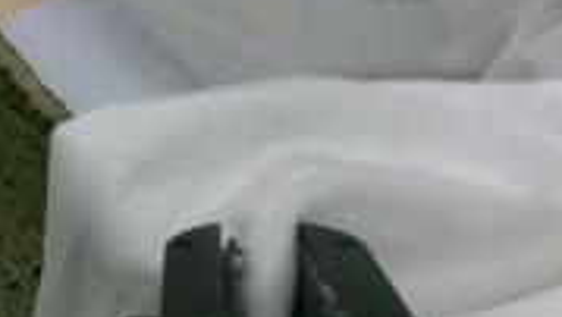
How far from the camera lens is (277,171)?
12.0cm

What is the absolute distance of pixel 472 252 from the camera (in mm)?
137

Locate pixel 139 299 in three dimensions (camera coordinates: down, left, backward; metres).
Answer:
(0.022, 0.022, -0.103)

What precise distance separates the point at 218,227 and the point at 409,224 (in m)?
0.041

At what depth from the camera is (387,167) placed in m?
0.126

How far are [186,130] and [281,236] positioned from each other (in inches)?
1.32

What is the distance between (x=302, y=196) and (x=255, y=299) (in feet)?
0.078

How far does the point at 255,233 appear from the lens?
0.341ft

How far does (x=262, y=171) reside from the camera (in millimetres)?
120

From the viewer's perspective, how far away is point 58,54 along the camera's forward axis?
1.053ft

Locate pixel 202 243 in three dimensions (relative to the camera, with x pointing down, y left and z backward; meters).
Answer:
(0.012, 0.011, -0.096)

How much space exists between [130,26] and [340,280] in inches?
10.63

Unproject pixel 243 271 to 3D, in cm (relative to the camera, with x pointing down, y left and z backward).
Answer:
(1.6, 0.6, -9.7)

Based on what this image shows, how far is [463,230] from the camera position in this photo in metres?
0.134

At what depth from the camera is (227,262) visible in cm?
9.6

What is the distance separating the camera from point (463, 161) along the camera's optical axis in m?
0.139
